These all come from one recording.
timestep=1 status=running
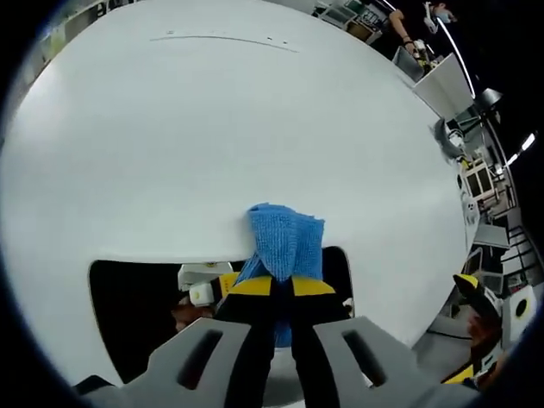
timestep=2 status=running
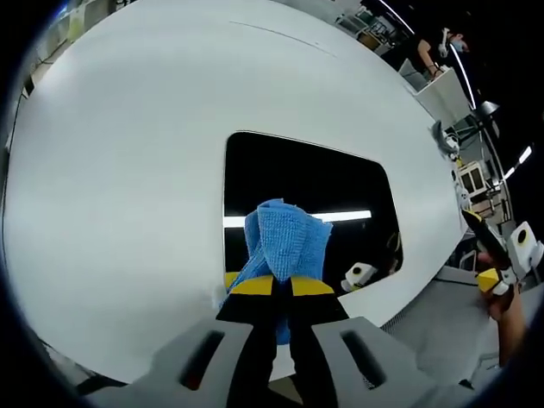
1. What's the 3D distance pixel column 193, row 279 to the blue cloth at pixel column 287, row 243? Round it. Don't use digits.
Three inches.
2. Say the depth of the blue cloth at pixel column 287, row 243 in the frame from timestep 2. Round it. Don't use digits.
Five inches.
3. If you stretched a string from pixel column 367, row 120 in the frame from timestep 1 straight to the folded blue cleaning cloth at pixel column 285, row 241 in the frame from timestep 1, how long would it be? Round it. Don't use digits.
Eleven inches.
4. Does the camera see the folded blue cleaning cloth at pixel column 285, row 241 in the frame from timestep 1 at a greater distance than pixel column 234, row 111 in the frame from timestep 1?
No.
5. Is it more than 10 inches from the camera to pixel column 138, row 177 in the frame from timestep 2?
No.
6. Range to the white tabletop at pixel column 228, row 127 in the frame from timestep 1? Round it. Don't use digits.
Seven inches.
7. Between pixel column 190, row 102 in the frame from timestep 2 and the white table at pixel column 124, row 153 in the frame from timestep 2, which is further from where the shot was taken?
Pixel column 190, row 102 in the frame from timestep 2.
